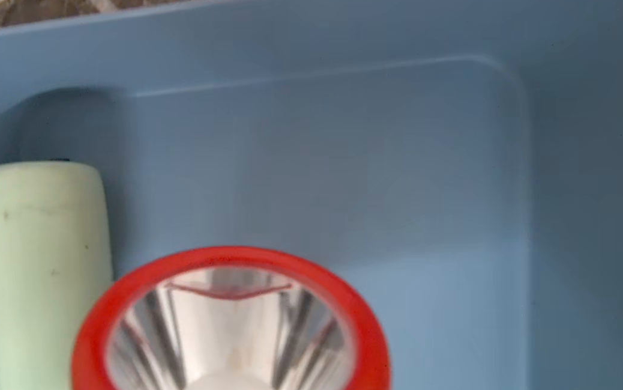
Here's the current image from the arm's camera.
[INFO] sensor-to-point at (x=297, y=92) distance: 5.3 inches
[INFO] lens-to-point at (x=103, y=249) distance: 4.5 inches
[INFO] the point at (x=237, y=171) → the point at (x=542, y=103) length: 3.7 inches
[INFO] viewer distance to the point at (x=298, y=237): 5.4 inches
